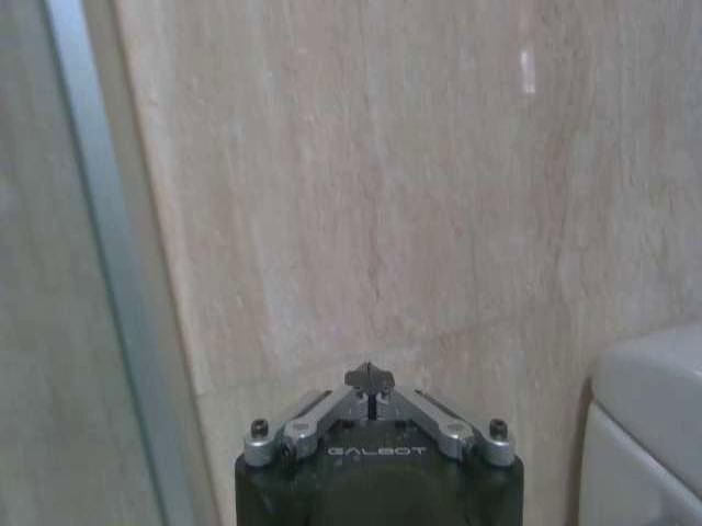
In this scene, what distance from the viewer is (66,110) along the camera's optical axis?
0.270 m

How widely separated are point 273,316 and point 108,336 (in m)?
0.134

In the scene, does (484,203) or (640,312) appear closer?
(484,203)

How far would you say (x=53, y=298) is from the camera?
0.322 metres

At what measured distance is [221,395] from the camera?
1.069 ft

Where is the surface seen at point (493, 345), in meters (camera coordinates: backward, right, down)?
(-0.344, 0.133, 0.056)

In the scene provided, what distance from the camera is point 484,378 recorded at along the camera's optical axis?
1.136 ft

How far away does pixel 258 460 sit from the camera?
116 millimetres

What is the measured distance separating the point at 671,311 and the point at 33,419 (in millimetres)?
640

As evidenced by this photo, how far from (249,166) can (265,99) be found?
0.149 feet

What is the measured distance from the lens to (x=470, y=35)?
0.310 metres

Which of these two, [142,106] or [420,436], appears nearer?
[420,436]

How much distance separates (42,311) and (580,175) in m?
0.509

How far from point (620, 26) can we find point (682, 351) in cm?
21.8

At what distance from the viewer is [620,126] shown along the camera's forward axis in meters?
0.332

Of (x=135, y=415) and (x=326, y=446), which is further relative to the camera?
(x=135, y=415)

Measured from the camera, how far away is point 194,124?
1.002ft

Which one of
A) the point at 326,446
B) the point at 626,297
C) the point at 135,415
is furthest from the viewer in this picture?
the point at 626,297

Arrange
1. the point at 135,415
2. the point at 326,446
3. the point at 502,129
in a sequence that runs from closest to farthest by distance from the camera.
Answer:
the point at 326,446, the point at 135,415, the point at 502,129

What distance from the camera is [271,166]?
31.1 cm

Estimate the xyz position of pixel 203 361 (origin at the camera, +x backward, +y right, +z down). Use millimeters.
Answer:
(-322, -138, 63)

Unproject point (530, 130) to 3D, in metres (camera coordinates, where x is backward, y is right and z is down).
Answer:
(-0.324, 0.160, -0.094)

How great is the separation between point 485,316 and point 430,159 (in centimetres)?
12.3
